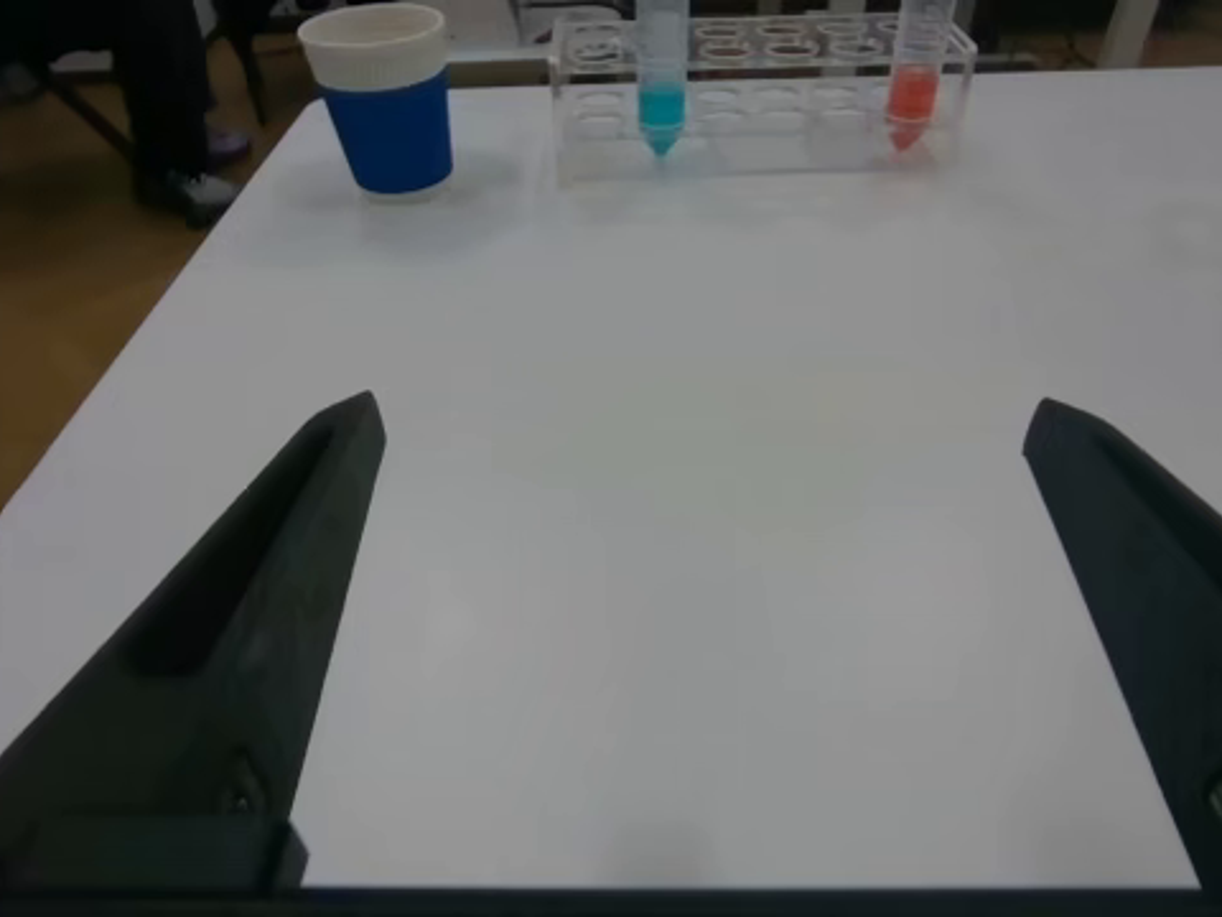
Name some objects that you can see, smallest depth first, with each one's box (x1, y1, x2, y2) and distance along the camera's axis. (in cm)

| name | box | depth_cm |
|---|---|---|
| blue and white cup | [298, 3, 453, 201] | 42.4 |
| tube with blue liquid | [636, 0, 690, 158] | 44.4 |
| tube with red liquid | [886, 0, 955, 153] | 45.1 |
| clear test tube rack | [550, 13, 978, 183] | 53.6 |

